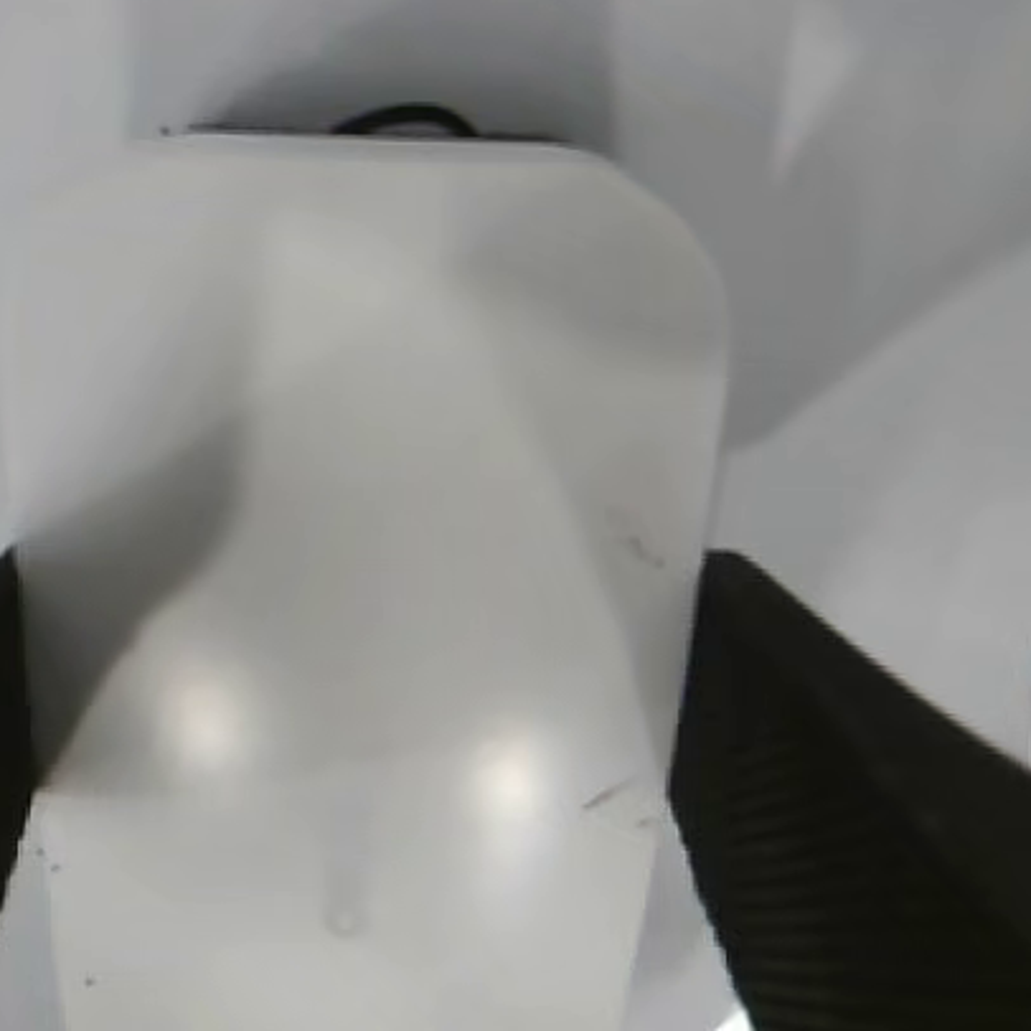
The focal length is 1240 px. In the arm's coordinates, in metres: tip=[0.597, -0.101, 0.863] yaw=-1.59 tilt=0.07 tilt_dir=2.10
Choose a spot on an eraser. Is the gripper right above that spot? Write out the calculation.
Eraser: at (366, 572)
Spot straight below the gripper: (349, 637)
Offset right in the image ≈ 0.002 m
Offset up in the image ≈ 0.014 m
Image right, in the arm's axes = (cos(yaw), sin(yaw)) = (cos(-1.59), sin(-1.59)) = (-0.019, -1.000)
Image up, in the arm's axes = (-sin(yaw), cos(yaw)) = (1.000, -0.019)
Move = offset right × image right + offset up × image up = 0.002 × (-0.019, -1.000) + 0.014 × (1.000, -0.019) = (0.014, -0.002) m
New position = tip + move = (0.597, -0.101) + (0.014, -0.002) = (0.611, -0.103) m
Distance to move = √(0.014² + (-0.002)²) = 0.014 m
Lined up (within 0.02 m)? 0.014 < 0.02, so yes
